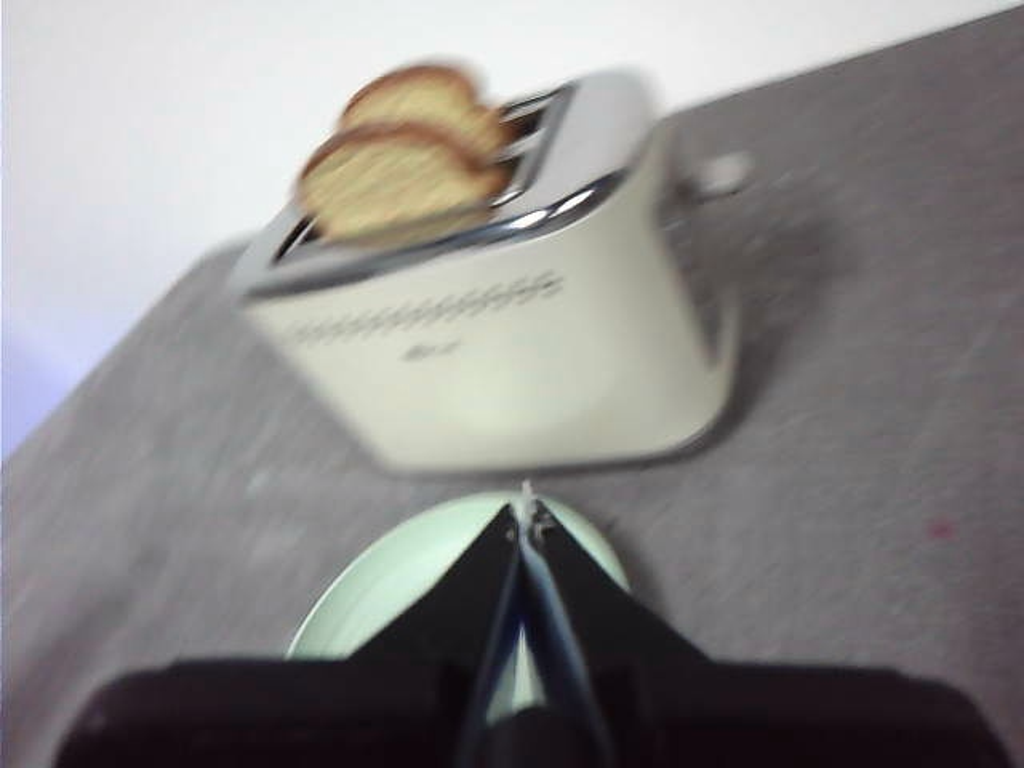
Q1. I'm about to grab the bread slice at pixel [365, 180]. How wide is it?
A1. 1.8 inches

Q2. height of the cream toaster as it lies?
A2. 7.1 inches

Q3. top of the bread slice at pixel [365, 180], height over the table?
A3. 8.7 inches

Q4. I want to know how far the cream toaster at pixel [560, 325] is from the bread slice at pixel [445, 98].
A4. 5.5 inches

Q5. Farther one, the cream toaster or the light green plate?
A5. the light green plate

